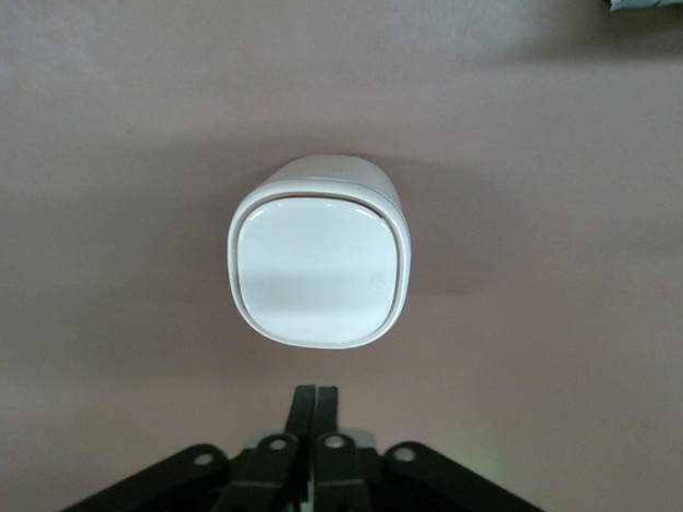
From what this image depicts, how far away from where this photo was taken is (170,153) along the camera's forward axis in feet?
1.370

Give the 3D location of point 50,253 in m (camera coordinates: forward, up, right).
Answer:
(0.477, 0.003, -0.331)

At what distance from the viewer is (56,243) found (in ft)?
1.548

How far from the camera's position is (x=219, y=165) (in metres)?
0.418

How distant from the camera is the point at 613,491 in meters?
0.546

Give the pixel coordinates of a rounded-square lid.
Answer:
(318, 270)

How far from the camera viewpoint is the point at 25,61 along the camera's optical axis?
394 mm

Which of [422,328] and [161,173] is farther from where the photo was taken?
[422,328]

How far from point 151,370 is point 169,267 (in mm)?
156

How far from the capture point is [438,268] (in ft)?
1.448

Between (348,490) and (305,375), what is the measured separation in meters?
0.447

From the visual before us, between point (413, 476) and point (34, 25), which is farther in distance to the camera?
point (34, 25)

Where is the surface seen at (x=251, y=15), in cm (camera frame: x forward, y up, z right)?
(36.1, 20.8, -7.8)

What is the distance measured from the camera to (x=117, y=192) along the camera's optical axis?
1.443 feet

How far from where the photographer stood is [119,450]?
0.600 metres

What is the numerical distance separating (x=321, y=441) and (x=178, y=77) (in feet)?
1.246

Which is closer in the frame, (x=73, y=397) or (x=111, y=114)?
(x=111, y=114)

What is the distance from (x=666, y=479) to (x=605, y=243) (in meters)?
0.354
